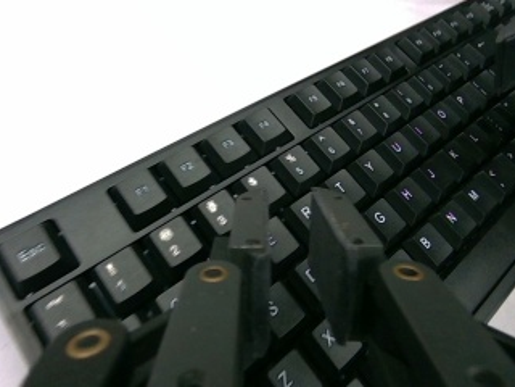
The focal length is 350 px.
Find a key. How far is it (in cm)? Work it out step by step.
Location: (184, 168)
Edge pixels: (173, 155), (201, 193)
Size in the image = √((201 − 173)² + (193 − 155)²) = 47 px
Actual size ≈ 1.7 cm
Depth = focal length × actual size ÷ size in the image = 350 × 1.7 ÷ 47 = 12.7 cm
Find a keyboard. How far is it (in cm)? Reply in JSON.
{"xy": [453, 157], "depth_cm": 16.1}
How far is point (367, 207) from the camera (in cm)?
14.3
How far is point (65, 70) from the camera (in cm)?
16.7
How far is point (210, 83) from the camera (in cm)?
18.1
